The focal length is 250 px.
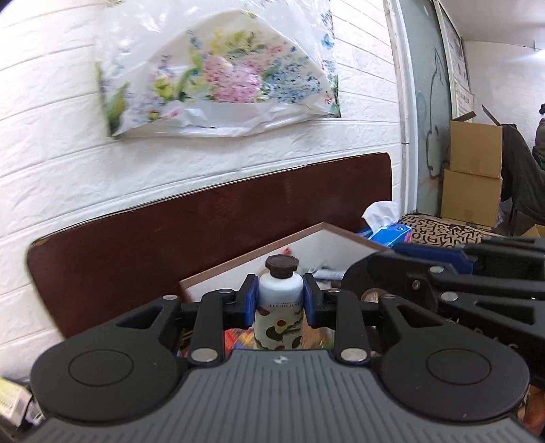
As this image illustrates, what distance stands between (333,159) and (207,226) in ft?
1.003

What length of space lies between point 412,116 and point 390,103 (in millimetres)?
138

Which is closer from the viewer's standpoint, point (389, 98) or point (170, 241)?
point (170, 241)

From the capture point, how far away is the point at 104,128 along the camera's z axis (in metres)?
0.262

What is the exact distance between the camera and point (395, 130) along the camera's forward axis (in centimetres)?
79.4

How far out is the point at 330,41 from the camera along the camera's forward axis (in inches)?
17.16

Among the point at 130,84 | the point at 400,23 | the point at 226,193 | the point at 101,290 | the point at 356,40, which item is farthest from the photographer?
the point at 400,23

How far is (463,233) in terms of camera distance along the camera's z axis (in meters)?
0.627

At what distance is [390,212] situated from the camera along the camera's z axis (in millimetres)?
569

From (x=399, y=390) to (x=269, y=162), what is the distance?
443 millimetres

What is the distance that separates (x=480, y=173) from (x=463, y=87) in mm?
1166

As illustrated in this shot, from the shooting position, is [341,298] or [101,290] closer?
[341,298]

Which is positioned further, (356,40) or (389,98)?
(389,98)

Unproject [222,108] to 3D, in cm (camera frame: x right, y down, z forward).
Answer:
(-8.6, -16.6, 34.9)

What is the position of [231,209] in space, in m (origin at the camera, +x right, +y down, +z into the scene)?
(-0.076, -0.016, 0.393)

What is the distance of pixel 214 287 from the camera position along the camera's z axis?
1.255ft

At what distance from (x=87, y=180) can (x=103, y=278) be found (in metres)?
0.133

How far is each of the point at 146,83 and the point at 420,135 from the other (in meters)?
1.035

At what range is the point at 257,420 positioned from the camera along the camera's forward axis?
3.9 cm

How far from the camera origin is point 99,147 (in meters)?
0.263

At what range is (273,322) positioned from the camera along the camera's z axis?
0.125m

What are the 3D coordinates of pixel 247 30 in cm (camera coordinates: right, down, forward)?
(-4.5, -26.0, 27.6)

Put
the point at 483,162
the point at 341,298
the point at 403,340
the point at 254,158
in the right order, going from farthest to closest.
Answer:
1. the point at 483,162
2. the point at 254,158
3. the point at 341,298
4. the point at 403,340
